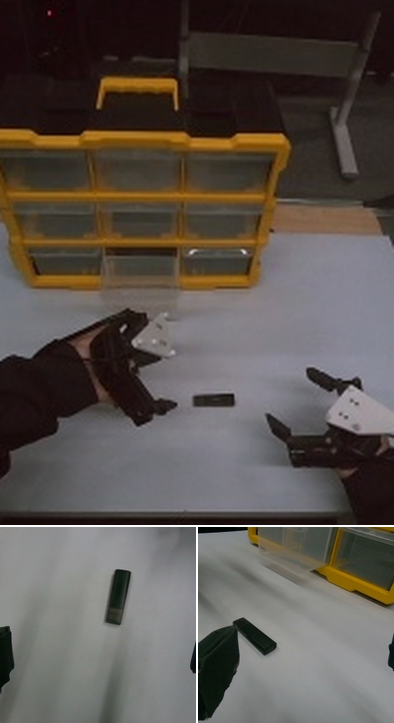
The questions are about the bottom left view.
**check: width of the stick located at [118, 597] < 40 mm?
A: No
B: Yes**
B

**Looking at this photo, what's the depth of the stick located at [118, 597]?
A: 190 mm
B: 346 mm**
A

